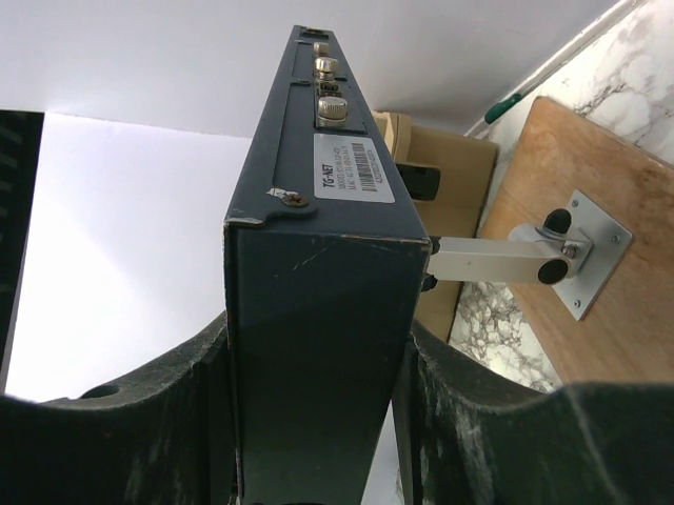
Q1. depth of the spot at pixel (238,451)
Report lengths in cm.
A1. 10.8

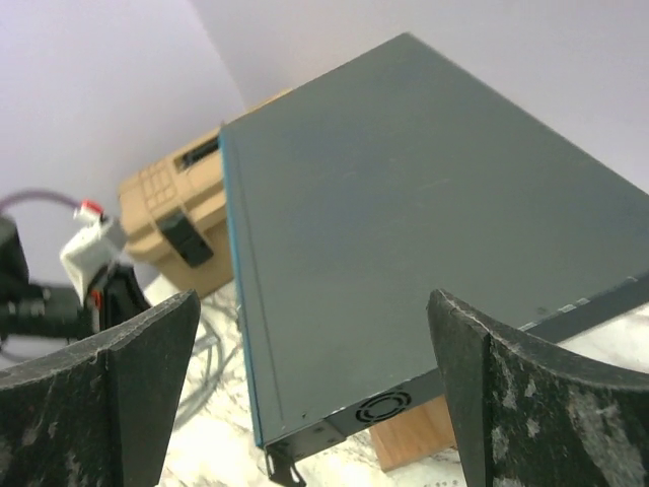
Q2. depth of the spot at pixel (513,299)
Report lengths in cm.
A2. 23.9

